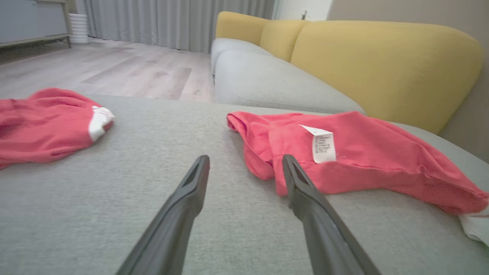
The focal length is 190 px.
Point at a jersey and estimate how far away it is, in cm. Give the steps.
Location: (363, 156)
Endpoints: (354, 190), (362, 114)
Apparent size = √((362 − 354)² + (190 − 114)²) = 76 px
Real size ≈ 9.3 cm
Distance from the camera = focal length × real size ÷ apparent size = 190 × 9.3 ÷ 76 = 23.3 cm
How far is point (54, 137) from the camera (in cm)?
19.7
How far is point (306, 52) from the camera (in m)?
1.348
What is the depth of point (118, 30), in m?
3.057
